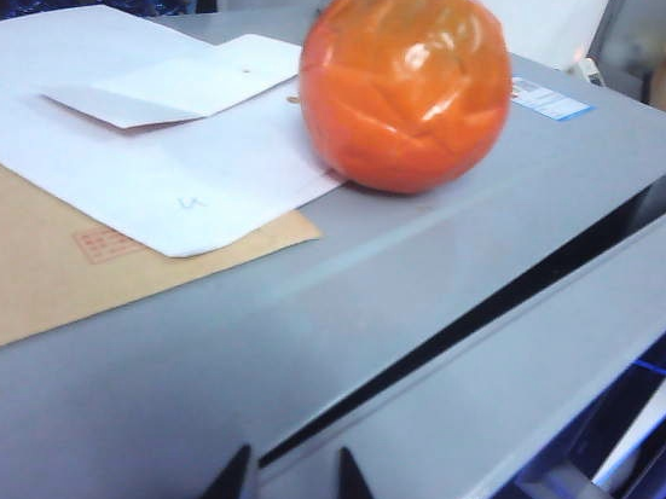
Operator: How far does the orange at (x=406, y=79) lie from the point of view of this shot in metres? Digits only.
Robot: 0.164
Operator: How far does point (x=384, y=115) lie from the point of view of this shot in metres? Digits only.
Robot: 0.170
Operator: How far does point (x=301, y=476) lie from the point of view of this shot in metres? Digits only.
Robot: 0.112
